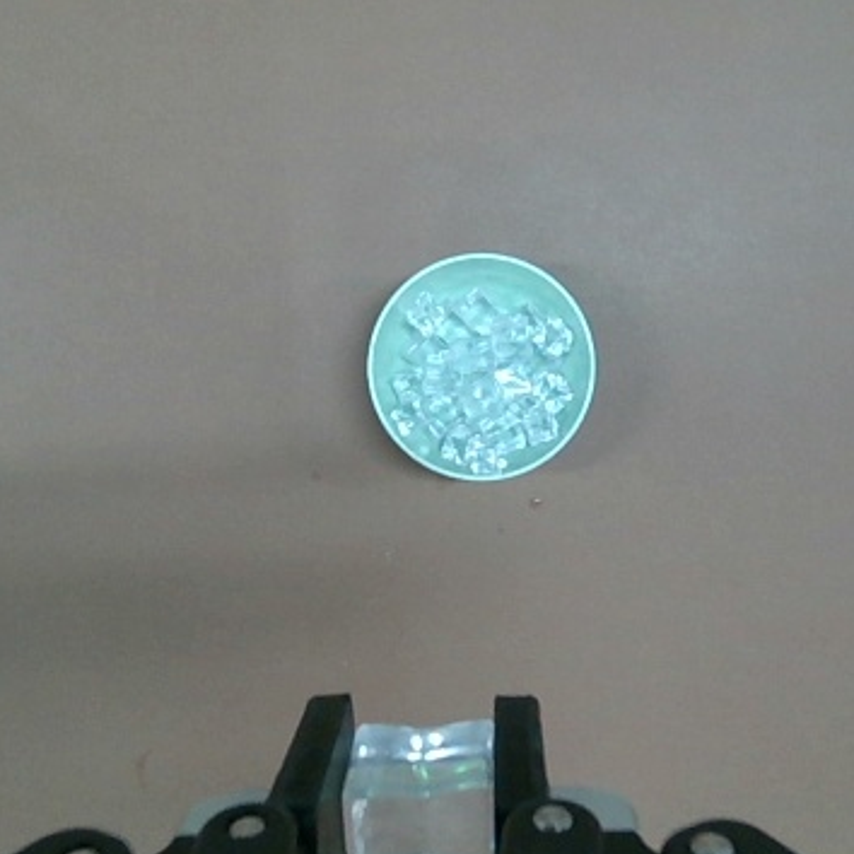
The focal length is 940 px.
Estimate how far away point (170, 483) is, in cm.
60.3
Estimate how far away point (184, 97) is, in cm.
58.3
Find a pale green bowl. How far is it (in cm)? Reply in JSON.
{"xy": [483, 367], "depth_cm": 57.3}
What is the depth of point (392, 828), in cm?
15.9
